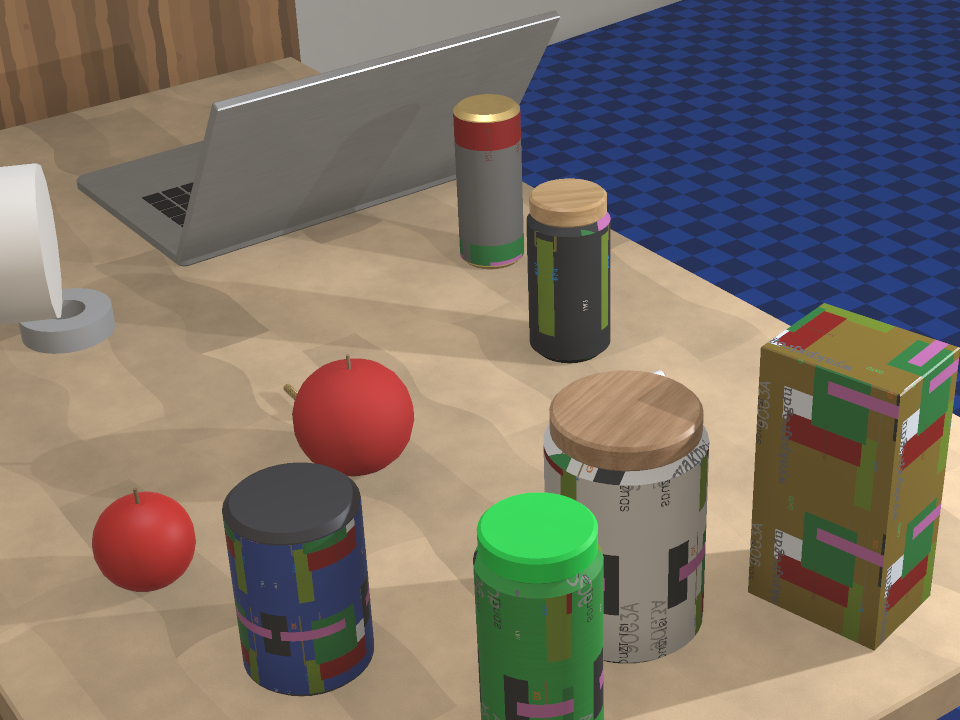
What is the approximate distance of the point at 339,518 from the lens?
0.862m

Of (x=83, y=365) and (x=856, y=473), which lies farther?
(x=83, y=365)

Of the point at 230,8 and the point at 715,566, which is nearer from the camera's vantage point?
the point at 715,566

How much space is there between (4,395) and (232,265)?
244 mm

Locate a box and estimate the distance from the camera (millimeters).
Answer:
(850, 471), 878 millimeters

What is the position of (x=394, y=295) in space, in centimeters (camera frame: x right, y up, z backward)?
(-6.8, 5.1, -131.4)

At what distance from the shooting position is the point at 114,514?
0.970 m

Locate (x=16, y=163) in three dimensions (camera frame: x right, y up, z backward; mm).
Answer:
(-444, 188, -1582)

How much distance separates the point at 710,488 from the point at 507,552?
320mm

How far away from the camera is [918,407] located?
85.9cm

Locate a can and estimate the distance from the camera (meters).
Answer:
[489,180], 1.304 meters

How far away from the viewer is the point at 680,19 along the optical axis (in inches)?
180.37

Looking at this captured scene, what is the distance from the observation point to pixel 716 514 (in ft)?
3.407

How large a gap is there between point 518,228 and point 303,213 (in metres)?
0.196

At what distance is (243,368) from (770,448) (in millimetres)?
460

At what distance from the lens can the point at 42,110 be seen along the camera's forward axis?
5.500ft

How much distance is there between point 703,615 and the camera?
953 mm

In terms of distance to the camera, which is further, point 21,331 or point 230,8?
point 230,8

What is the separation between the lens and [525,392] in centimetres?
117.7
